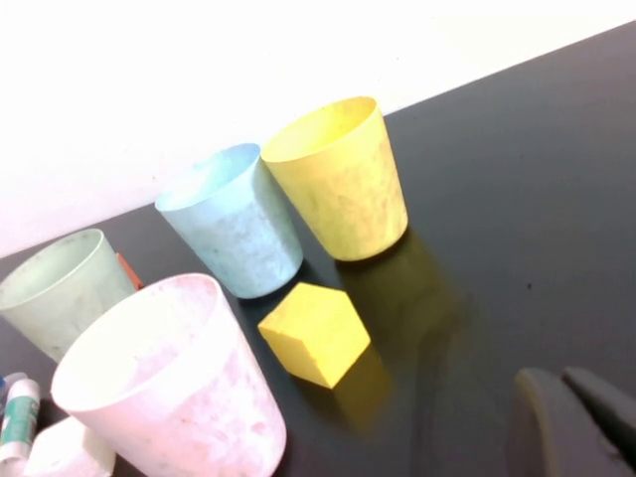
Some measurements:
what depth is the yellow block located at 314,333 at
29.1 cm.
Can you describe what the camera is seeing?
Several plastic cups in pink, pale green, blue and yellow stand on a dark, shiny surface, with a yellow block in front of them. A white block and a small tube-like object are at the lower left, and part of a dark gripper shows at the lower right. The background behind the table is bright white.
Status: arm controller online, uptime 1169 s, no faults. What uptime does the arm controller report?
1169 s
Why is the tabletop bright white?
It isn't; the tabletop is dark.
